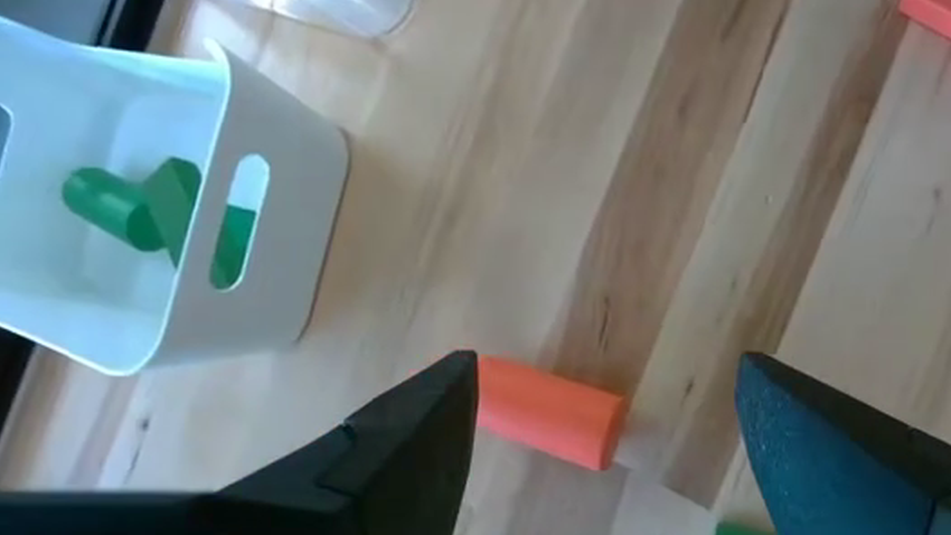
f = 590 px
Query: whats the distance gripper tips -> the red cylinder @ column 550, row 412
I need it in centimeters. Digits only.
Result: 12.1
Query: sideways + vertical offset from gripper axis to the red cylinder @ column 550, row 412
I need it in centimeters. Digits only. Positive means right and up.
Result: [-1.6, -6.9]
